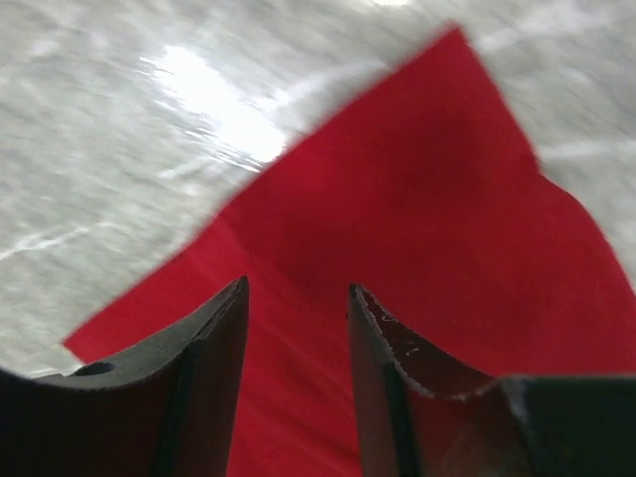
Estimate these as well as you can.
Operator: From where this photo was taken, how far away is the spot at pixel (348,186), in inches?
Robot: Around 7in.
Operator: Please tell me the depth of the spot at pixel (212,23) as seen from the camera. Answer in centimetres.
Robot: 16cm from the camera.
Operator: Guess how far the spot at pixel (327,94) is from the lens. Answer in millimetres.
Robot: Somewhere near 162mm.
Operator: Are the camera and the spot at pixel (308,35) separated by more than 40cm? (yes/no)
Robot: No.
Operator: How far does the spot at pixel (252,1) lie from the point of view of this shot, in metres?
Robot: I'd say 0.15m.
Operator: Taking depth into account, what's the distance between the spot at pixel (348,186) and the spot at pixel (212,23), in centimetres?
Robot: roughly 8cm
